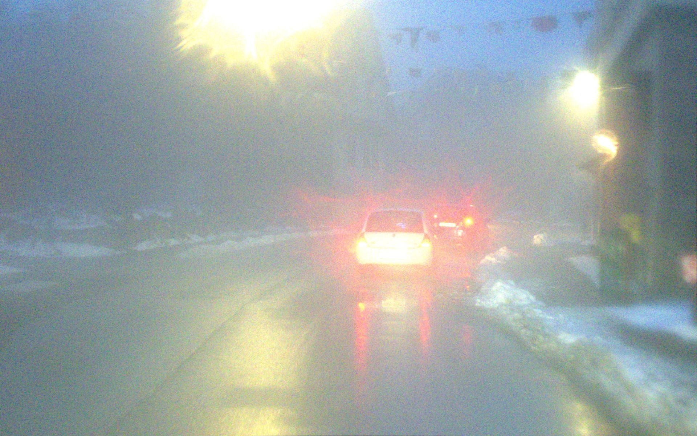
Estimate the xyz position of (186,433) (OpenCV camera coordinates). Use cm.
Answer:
(-101, 138, 785)

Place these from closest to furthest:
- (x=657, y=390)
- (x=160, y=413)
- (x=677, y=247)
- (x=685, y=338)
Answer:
(x=160, y=413), (x=657, y=390), (x=685, y=338), (x=677, y=247)

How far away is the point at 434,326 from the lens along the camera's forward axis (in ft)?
79.6

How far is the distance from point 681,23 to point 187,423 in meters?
15.6

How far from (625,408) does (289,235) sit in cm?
755

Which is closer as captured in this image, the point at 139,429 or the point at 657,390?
the point at 139,429

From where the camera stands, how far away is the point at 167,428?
26.9ft

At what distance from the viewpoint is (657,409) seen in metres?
8.70

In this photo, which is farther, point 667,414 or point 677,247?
point 677,247

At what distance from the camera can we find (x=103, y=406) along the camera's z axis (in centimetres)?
891

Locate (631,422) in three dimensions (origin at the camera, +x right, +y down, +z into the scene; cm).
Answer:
(199, 145, 867)

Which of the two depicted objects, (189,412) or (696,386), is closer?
(189,412)

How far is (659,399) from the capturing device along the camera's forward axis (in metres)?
9.04

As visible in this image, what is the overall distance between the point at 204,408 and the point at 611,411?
2.99 m

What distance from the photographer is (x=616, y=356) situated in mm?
11465

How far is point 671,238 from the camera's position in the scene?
21567mm

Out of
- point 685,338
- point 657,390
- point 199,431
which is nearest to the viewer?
point 199,431

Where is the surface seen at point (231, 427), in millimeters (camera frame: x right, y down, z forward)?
(-758, 1403, 8232)

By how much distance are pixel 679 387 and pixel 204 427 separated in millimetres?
3785

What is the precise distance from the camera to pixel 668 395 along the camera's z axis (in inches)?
360

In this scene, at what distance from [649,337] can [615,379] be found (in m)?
2.94

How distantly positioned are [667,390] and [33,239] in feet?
73.2

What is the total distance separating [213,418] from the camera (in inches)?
342
